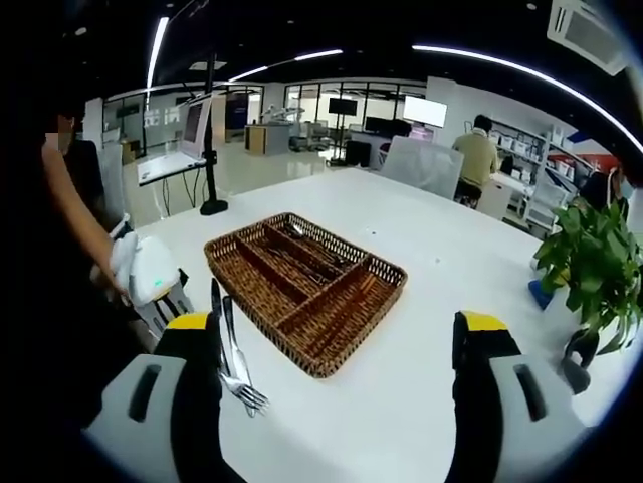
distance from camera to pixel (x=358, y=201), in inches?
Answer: Somewhere near 32.6 in.
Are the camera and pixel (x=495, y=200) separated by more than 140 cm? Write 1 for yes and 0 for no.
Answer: 1
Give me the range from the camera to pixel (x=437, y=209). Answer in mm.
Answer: Roughly 860 mm from the viewpoint.
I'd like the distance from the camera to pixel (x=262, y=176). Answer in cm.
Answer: Approximately 353.0 cm.
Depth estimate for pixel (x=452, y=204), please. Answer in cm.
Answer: About 94.2 cm.
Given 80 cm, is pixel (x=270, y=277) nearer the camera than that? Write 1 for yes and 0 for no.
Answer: 1
